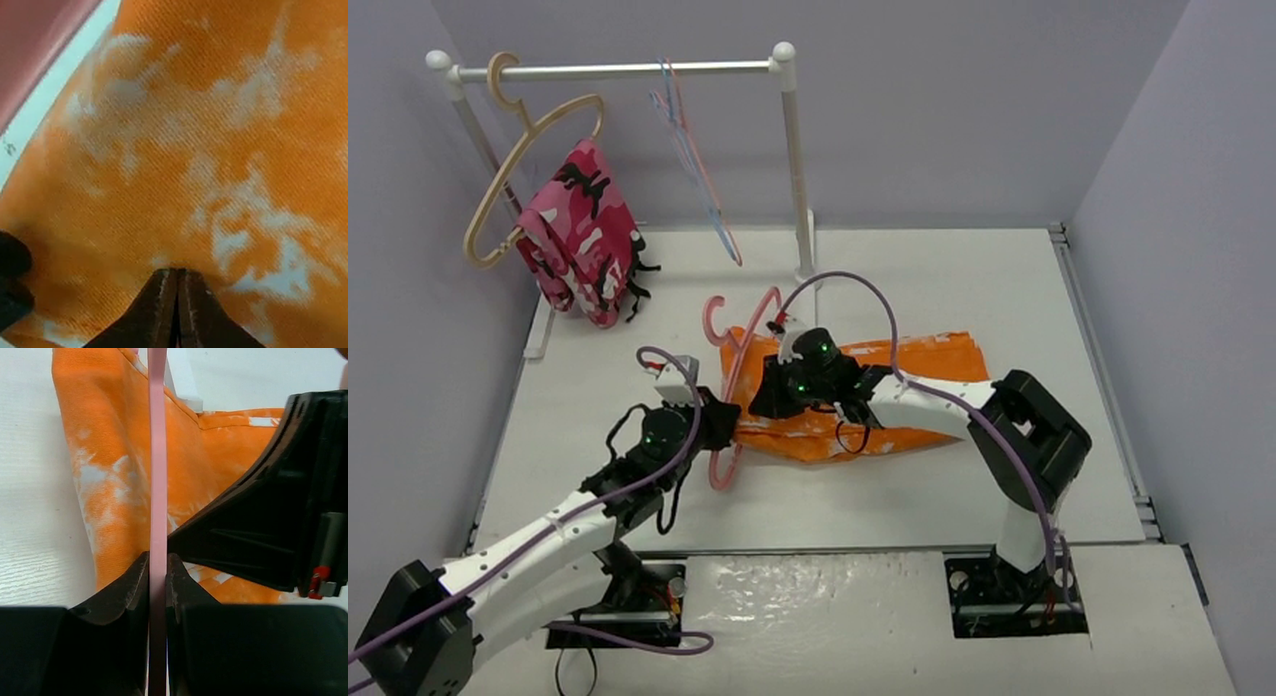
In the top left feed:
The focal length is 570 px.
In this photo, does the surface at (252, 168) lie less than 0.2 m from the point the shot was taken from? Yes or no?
Yes.
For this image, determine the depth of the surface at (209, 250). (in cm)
14.7
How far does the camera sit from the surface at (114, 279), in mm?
153
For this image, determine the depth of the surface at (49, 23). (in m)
0.090
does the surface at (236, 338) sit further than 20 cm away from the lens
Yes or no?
No.
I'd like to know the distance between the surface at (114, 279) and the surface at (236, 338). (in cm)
6.5
